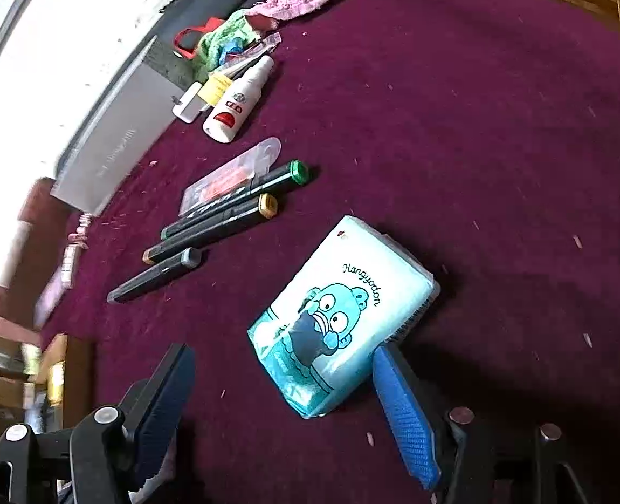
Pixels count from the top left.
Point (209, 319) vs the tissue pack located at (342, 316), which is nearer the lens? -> the tissue pack located at (342, 316)
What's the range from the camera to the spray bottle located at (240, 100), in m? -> 0.266 meters
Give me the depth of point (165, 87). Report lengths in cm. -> 37.6 centimeters
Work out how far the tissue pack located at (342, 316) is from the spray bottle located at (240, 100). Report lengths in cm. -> 22.5 centimeters
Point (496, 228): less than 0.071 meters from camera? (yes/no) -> no
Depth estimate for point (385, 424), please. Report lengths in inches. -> 4.5 inches
